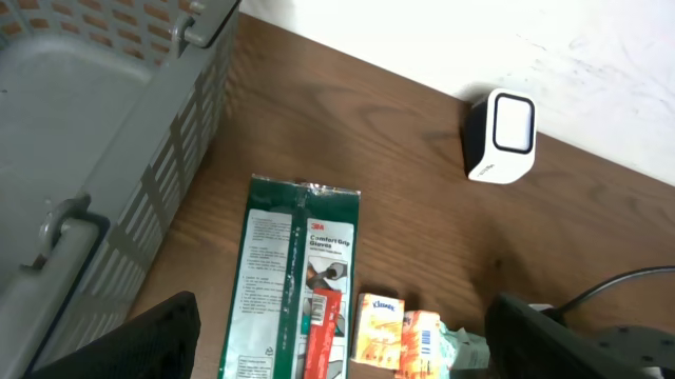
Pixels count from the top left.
Prompt: After a top-bottom mirror of this image, would the part of the grey basket located at (113, 63) sit in the left or right half?
Response: Left.

Prompt: Told to pick the object farther right in the photo, which should the robot choose: the white barcode scanner located at (500, 122) or the package located at (375, 352)?
Response: The white barcode scanner.

Prompt: If the package located at (375, 352) were moved slightly leftward in the frame, would it get farther from the white barcode scanner located at (500, 122) in the image?
Response: Yes.

